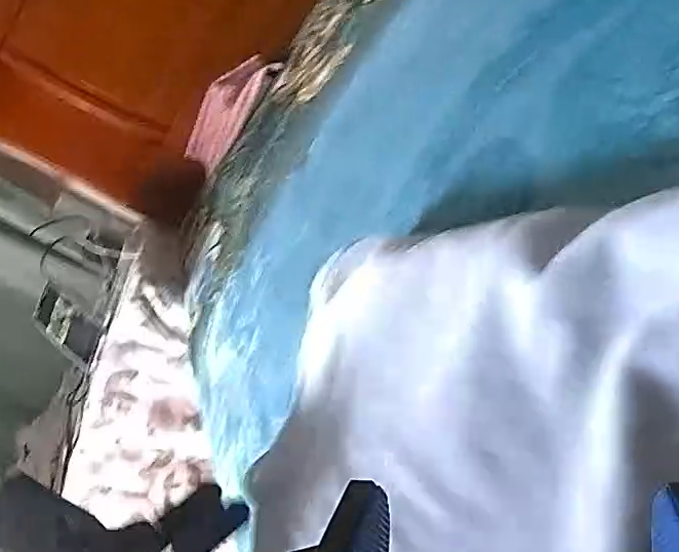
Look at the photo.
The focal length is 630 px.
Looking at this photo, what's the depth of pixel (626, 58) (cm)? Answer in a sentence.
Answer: I'd estimate 24 cm.
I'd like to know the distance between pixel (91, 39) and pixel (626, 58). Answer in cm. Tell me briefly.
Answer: About 100 cm apart.
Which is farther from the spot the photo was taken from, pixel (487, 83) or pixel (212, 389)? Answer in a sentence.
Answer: It would be pixel (212, 389).
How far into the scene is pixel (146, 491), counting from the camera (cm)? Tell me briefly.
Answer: About 89 cm.
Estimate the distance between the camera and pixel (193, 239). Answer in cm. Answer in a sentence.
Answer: The depth is 95 cm.
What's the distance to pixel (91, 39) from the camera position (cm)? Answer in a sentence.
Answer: Its depth is about 100 cm.
